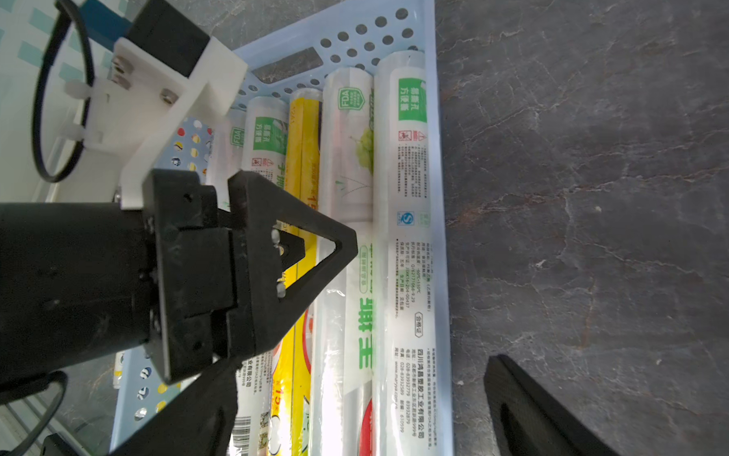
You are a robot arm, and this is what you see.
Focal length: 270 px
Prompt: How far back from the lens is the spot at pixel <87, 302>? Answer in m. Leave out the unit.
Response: 0.089

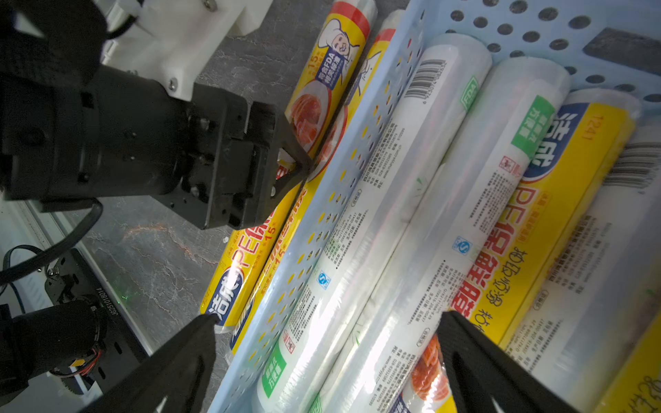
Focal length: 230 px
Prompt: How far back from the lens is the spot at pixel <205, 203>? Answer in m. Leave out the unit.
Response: 0.119

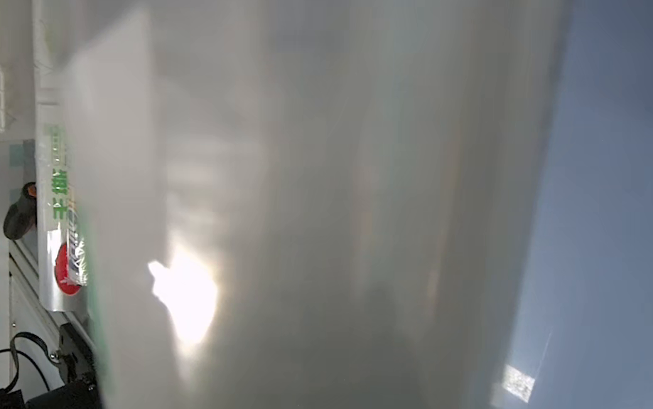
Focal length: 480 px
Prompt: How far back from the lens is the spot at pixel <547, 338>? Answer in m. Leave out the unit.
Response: 0.186

